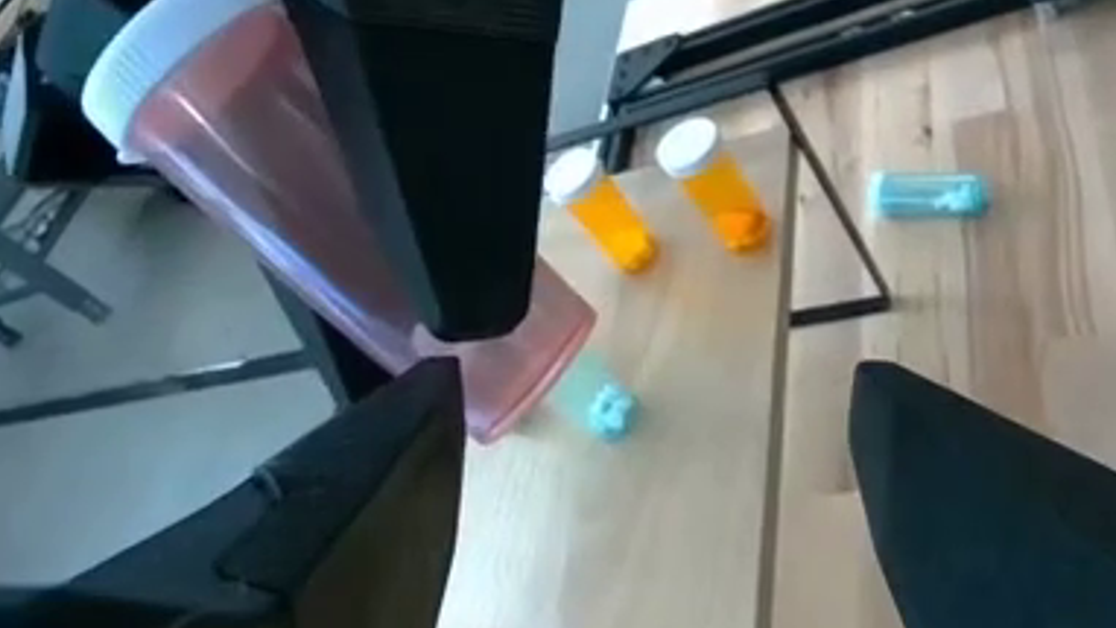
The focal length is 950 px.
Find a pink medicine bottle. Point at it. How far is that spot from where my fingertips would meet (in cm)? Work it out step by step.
Where the fingertips would meet: pixel (677, 406), depth: about 11.0 cm
Pink medicine bottle: pixel (279, 191), depth: about 11.3 cm
Forward = object depth - fingertip depth = 11.3 - 11.0 = 0.3 cm
Right of the fingertips: about -4.7 cm
Down from the fingertips: about -2.5 cm
Straight-line distance = sqrt(forward^2 + right^2 + down^2) = sqrt(0.3^2 + (-4.7)^2 + (-2.5)^2) = 5.3 cm
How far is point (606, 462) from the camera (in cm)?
37.7
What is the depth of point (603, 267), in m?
0.451
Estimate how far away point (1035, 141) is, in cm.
54.6
